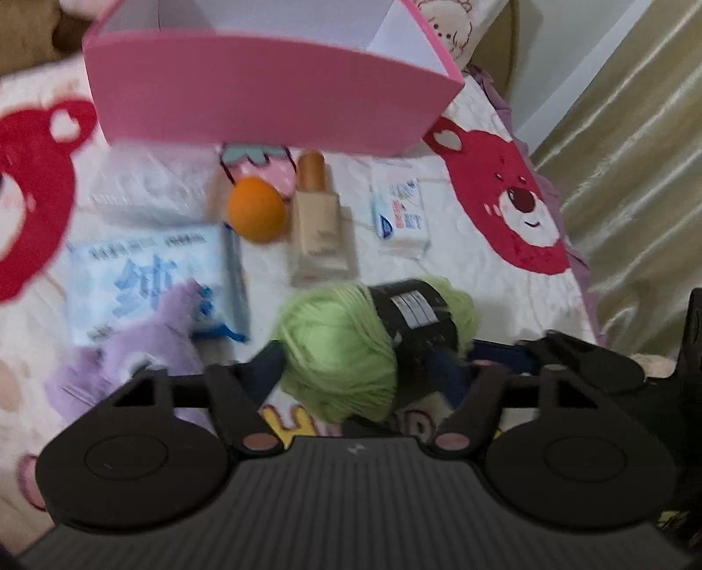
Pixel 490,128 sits 0.408 metres from the camera.
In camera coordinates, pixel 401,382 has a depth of 0.151 metres.
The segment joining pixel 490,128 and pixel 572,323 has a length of 0.286 metres.
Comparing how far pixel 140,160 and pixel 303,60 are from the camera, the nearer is pixel 303,60.
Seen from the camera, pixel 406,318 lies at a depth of 0.162 metres.
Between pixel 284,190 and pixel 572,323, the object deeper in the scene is pixel 572,323.
